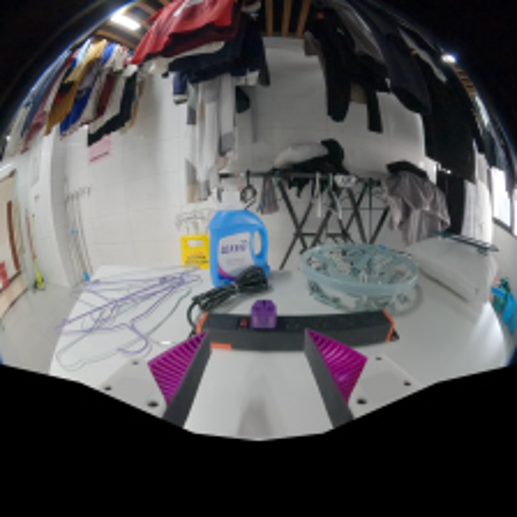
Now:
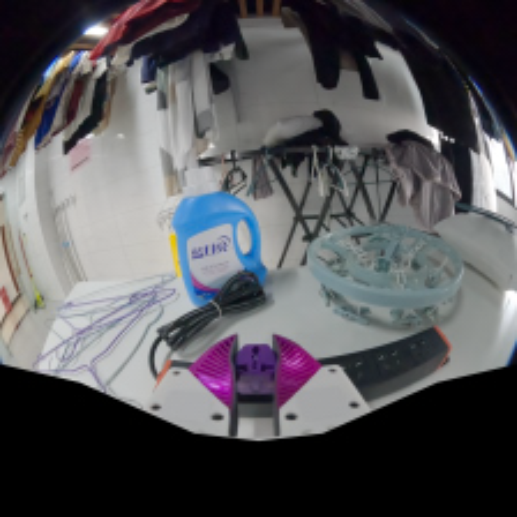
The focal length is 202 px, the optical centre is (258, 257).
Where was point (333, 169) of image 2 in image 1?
[332, 194]
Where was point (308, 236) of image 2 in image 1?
[304, 249]
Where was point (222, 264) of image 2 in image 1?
[241, 259]
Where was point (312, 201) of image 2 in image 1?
[311, 221]
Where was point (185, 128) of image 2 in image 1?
[210, 145]
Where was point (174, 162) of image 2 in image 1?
[197, 174]
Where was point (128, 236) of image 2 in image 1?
[139, 233]
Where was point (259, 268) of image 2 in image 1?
[265, 266]
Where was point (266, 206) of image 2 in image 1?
[271, 221]
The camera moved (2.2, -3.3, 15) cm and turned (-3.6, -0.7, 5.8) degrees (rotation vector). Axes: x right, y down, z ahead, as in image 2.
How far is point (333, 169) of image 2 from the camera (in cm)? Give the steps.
Same point in image 1: (332, 194)
Lens distortion: too large to triangulate
Estimated depth ~ 81.0 cm
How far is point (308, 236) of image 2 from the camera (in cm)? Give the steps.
Same point in image 1: (304, 249)
Lens distortion: small
Corrected for the turn = (304, 249) rotated by (3.6, 0.7, -5.8) degrees = (305, 231)
Shift in y = 231 - 236 = -5 px, too small to triangulate
Estimated depth ~ 100.5 cm
